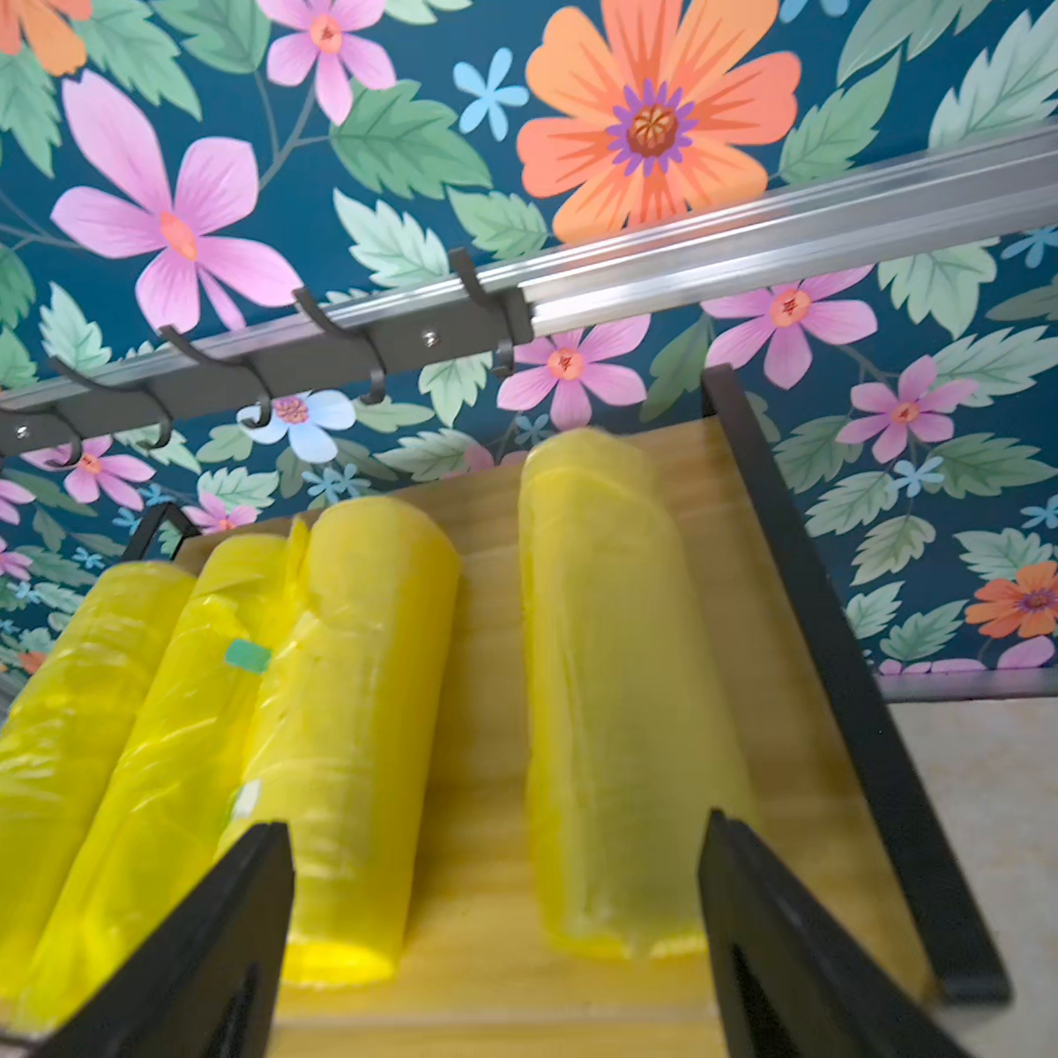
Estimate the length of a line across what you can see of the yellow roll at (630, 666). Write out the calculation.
Actual size ≈ 14.2 cm
Edge pixels: (613, 438), (652, 954)
Size in pixels = sqrt((652 - 613)^2 + (954 - 438)^2) = 517 px
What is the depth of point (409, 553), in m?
0.212
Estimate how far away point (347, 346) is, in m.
0.315
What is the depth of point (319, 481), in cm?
45.7
